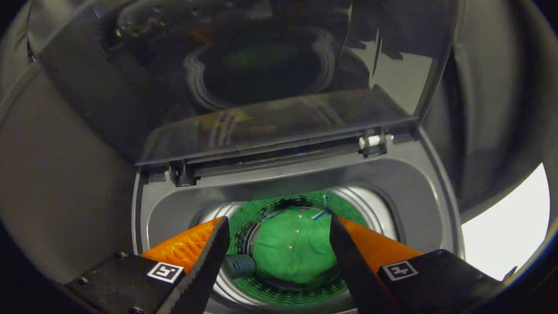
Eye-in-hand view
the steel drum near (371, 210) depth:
11.0 in
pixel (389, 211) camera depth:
10.6 in
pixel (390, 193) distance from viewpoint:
10.0 in
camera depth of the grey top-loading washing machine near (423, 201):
7.7 in
